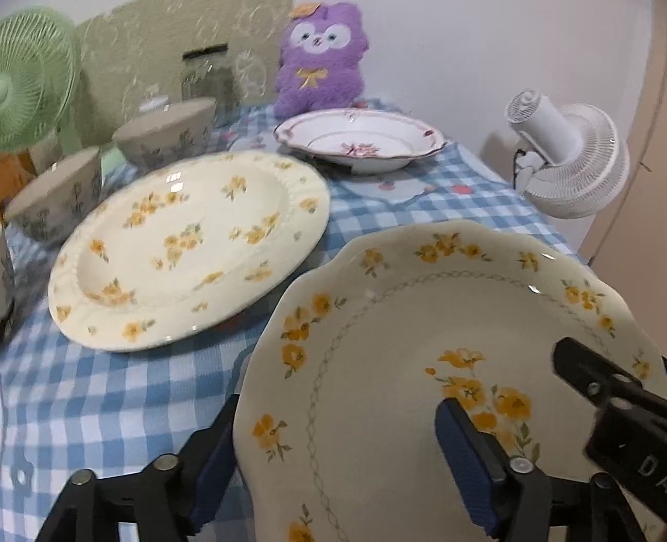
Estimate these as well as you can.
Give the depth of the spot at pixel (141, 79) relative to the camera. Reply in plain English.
Around 0.404 metres.
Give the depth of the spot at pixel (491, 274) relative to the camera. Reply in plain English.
Around 0.166 metres.
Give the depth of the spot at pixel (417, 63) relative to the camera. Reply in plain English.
Around 0.511 metres.
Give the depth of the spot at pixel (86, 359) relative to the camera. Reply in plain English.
Around 0.145 metres.
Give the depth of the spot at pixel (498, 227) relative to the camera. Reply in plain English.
Around 0.234 metres.
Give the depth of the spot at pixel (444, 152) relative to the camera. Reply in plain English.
Around 0.342 metres.
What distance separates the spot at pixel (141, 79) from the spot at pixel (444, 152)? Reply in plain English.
I get 0.508 metres.
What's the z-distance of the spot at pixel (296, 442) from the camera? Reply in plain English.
Approximately 0.098 metres.
